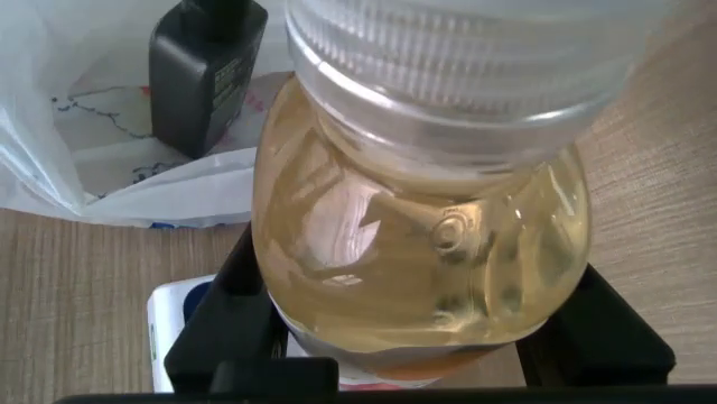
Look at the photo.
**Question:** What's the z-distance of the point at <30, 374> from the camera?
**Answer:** 0.174 m

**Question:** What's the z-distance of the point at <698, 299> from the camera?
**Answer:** 0.252 m

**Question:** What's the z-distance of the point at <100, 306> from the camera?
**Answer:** 0.197 m

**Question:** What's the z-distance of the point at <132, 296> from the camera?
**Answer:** 0.205 m

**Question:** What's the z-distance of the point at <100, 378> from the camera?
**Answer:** 0.185 m

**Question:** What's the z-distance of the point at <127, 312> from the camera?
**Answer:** 0.201 m

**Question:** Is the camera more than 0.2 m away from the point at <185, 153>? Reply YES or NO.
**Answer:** YES

